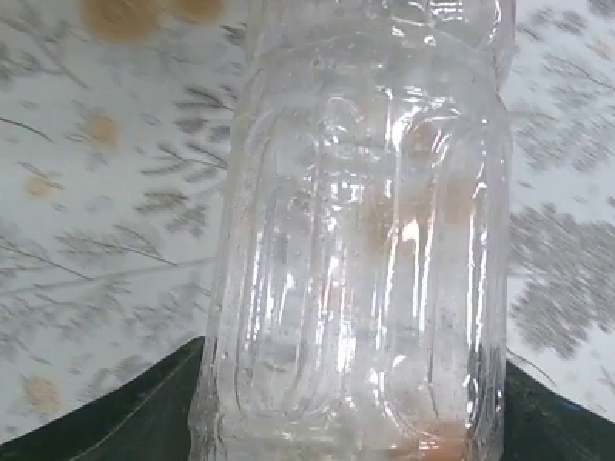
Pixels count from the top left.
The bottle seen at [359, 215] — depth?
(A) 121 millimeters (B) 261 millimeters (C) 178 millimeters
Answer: (A) 121 millimeters
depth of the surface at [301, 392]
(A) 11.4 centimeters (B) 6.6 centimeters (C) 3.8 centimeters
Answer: (A) 11.4 centimeters
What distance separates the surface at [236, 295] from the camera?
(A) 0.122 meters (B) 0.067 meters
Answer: (A) 0.122 meters
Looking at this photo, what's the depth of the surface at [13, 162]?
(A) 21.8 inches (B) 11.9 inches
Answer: (B) 11.9 inches
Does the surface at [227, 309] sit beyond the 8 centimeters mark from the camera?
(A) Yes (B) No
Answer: (A) Yes
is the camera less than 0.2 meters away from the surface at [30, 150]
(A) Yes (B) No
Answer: (B) No
